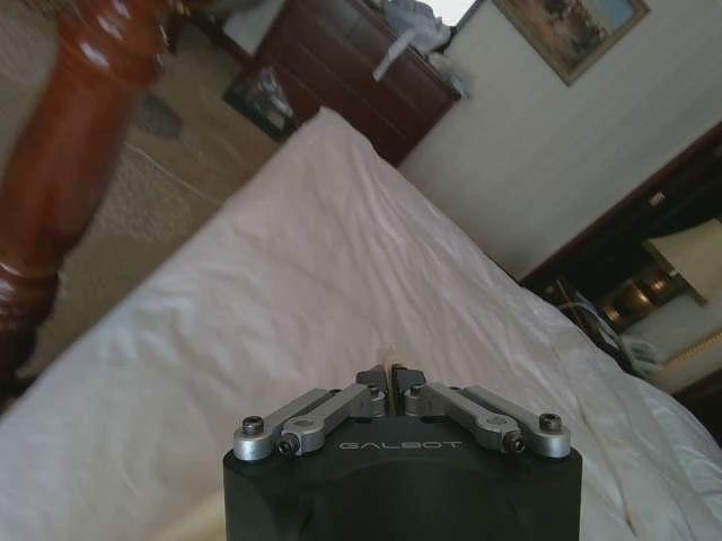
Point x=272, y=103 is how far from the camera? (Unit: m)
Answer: approximately 2.807 m
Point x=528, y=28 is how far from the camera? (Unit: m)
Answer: approximately 2.976 m
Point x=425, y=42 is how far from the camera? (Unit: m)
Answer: approximately 2.697 m
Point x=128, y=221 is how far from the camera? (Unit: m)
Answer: approximately 1.456 m
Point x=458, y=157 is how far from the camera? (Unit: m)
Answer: approximately 3.465 m
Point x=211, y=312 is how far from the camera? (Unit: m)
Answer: approximately 0.560 m
